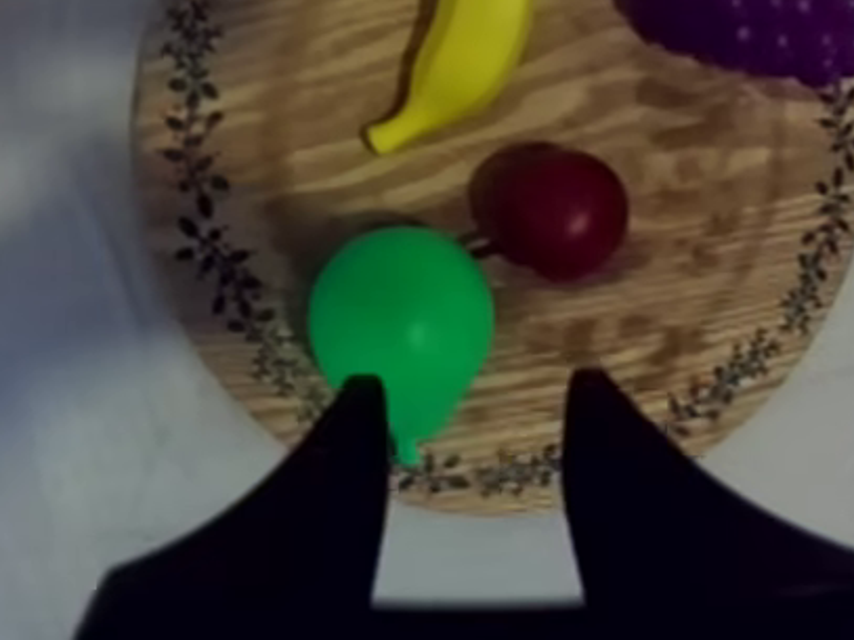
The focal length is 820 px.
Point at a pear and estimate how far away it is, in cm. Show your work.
Position in the image: (399, 313)
Edge pixels: (332, 257), (467, 392)
Apparent size = √((467 − 332)² + (392 − 257)²) = 191 px
True size ≈ 7.0 cm
Distance = focal length × true size / apparent size = 820 × 7.0 / 191 = 30.1 cm
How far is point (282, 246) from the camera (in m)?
0.32
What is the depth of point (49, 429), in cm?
31.1
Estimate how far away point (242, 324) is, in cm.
31.8
